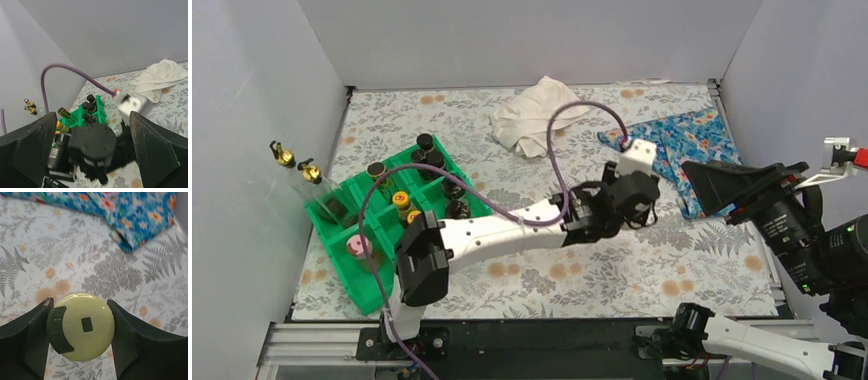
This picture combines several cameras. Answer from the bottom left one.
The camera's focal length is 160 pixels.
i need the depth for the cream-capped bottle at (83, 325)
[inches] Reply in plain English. The cream-capped bottle at (83, 325) is at a depth of 4.2 inches.
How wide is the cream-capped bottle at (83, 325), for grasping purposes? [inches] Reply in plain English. The cream-capped bottle at (83, 325) is approximately 1.8 inches in width.
